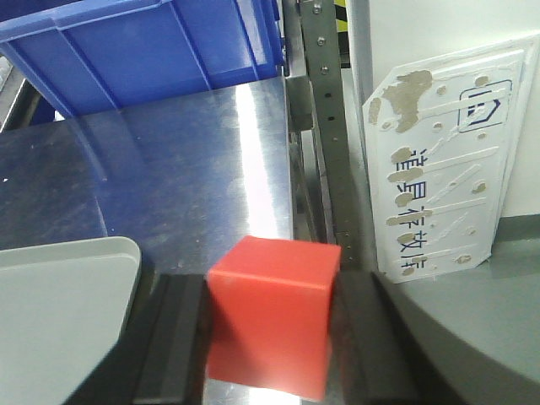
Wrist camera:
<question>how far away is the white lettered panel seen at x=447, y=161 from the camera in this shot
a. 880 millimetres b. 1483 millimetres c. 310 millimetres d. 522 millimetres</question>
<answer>a.</answer>
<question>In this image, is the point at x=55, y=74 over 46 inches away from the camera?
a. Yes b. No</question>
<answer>b.</answer>
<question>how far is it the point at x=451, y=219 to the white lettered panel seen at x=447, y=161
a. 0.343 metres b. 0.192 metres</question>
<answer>b.</answer>
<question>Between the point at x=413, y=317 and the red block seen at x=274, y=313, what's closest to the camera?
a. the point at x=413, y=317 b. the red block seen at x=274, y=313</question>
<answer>a.</answer>
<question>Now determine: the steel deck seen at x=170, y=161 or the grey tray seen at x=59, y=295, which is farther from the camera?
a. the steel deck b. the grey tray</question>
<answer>a.</answer>
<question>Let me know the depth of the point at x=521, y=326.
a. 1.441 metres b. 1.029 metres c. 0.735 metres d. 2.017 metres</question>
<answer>b.</answer>
